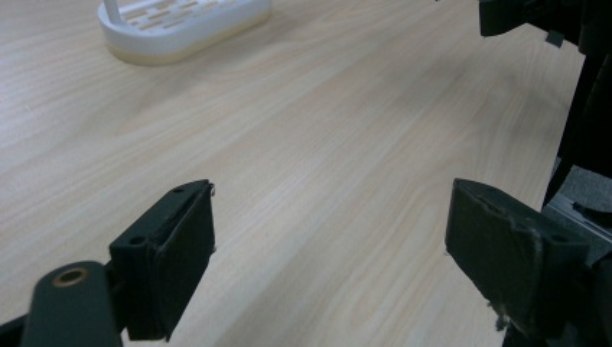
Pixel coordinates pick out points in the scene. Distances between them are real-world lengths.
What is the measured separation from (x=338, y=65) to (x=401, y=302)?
0.688 ft

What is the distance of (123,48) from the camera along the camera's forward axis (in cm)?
22.7

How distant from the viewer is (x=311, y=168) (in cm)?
20.6

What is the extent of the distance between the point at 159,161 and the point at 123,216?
0.039 meters

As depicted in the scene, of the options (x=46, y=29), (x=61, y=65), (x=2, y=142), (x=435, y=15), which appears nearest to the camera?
(x=2, y=142)

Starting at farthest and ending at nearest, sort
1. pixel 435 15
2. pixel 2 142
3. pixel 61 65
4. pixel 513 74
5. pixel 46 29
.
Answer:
1. pixel 435 15
2. pixel 513 74
3. pixel 46 29
4. pixel 61 65
5. pixel 2 142

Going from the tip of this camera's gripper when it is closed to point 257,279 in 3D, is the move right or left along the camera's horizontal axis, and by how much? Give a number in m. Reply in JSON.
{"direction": "left", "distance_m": 0.034}

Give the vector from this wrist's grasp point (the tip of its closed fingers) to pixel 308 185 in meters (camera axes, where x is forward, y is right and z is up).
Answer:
(0.083, -0.008, 0.000)

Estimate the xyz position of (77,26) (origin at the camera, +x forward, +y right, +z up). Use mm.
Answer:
(251, -185, 119)

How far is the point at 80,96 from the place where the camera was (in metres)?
0.207

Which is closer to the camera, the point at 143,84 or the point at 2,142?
the point at 2,142

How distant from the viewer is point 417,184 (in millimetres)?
215

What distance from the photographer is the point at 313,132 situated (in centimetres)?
22.7

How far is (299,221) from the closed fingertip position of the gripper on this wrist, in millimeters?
70

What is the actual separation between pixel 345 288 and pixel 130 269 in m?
0.119

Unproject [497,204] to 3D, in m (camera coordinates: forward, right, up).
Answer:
(0.077, 0.047, -0.008)

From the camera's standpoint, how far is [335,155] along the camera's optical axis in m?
0.217

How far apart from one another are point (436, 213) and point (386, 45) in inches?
8.03

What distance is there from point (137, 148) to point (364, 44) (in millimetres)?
241

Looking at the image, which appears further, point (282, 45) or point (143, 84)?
point (282, 45)

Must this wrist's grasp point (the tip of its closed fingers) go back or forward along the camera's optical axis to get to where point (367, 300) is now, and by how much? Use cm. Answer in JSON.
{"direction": "forward", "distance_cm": 4.5}

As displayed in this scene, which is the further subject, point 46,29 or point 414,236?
point 46,29

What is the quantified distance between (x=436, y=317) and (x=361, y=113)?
0.154m

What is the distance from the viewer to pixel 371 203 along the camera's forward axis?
198mm

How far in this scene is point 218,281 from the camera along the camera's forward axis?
151mm

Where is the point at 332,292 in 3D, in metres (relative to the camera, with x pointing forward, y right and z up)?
(0.158, 0.013, -0.060)

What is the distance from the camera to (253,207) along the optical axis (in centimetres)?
18.0
